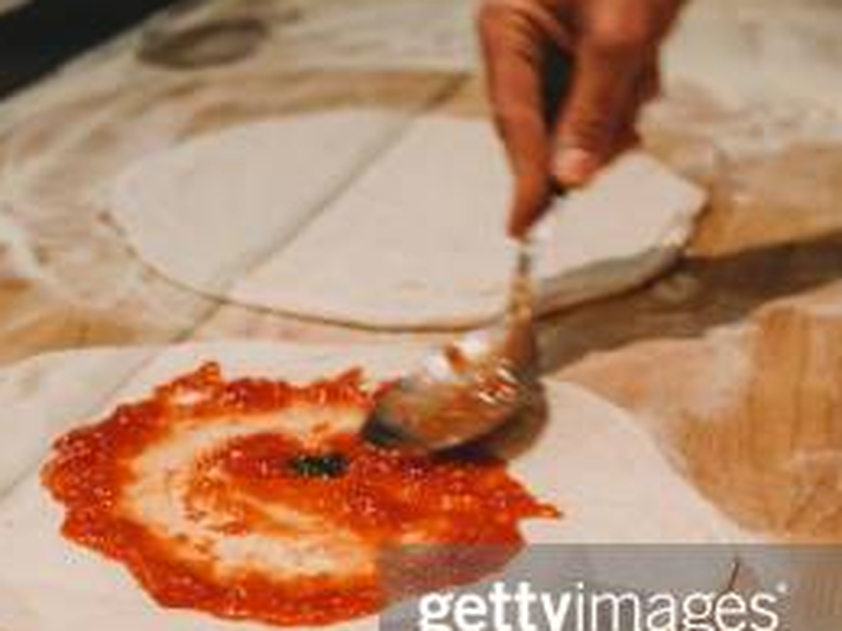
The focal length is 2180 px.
**Question:** How far is the metal spoon at [477, 357] from me, looking through this camera?
[A] 0.856 meters [B] 0.528 meters [C] 0.326 meters [D] 0.201 meters
**Answer:** A

